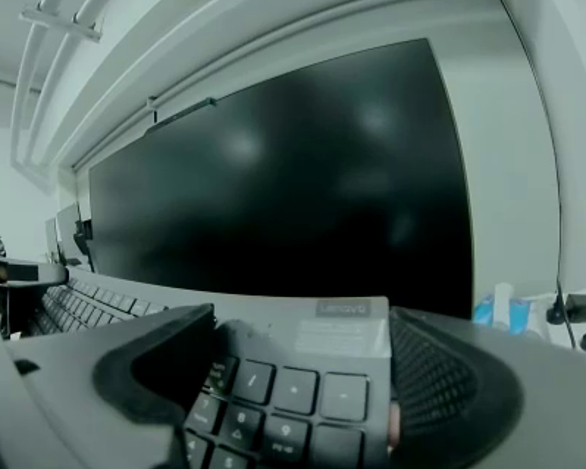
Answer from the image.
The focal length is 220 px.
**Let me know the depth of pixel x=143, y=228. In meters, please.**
0.261 meters.

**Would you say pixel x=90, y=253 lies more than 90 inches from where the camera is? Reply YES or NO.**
NO.

